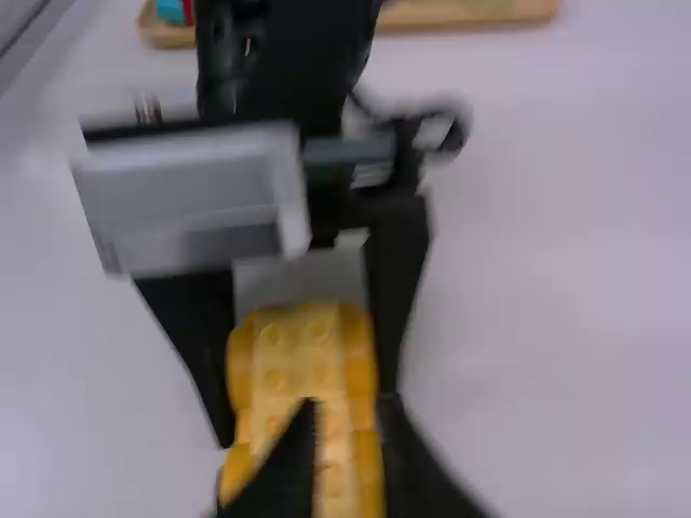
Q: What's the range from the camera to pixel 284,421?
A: Looks like 14.0 centimetres.
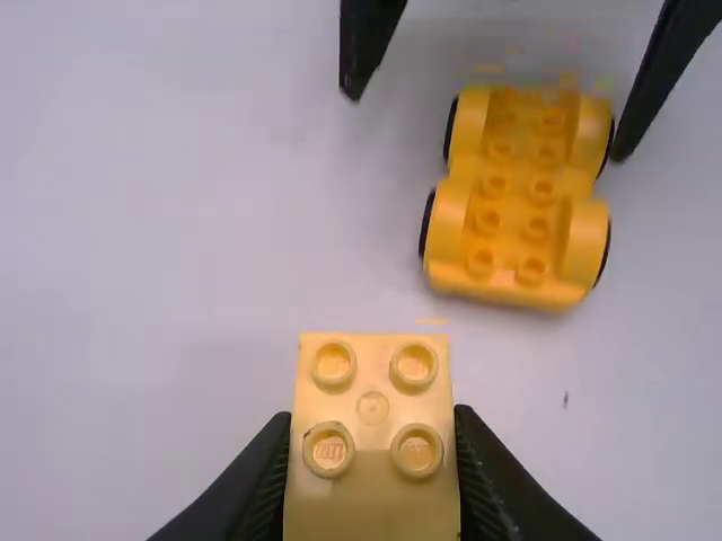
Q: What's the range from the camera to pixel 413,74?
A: Looks like 21.8 centimetres.
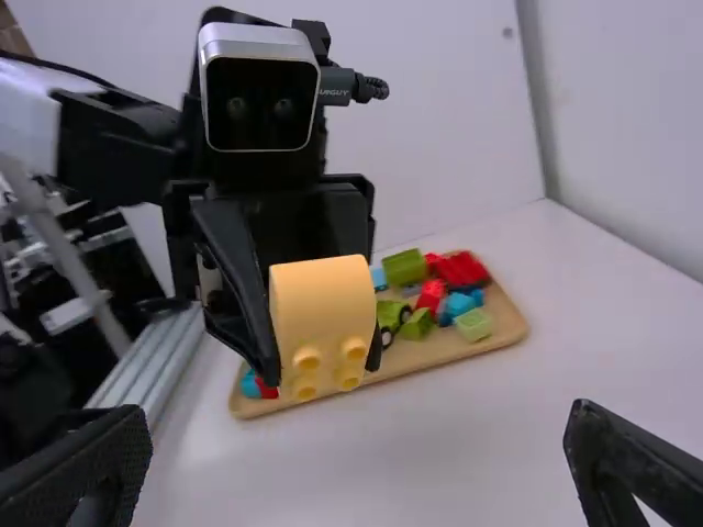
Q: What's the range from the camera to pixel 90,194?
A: Looks like 25.5 centimetres.
